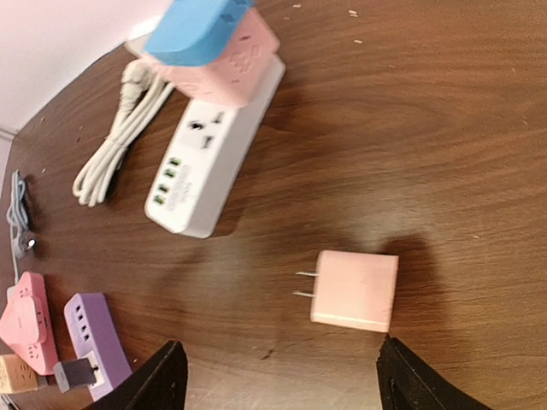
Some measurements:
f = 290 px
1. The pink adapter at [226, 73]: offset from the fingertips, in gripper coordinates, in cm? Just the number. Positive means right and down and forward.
-3, -9, 11
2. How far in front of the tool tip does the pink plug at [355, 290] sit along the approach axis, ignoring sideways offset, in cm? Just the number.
5
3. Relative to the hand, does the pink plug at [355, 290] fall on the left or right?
right
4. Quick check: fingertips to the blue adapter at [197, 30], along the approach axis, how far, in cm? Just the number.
8
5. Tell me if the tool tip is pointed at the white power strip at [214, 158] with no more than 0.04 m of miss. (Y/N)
N
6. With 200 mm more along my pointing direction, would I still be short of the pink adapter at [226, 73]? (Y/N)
N
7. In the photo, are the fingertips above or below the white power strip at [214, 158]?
below
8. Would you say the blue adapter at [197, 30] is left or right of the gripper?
left
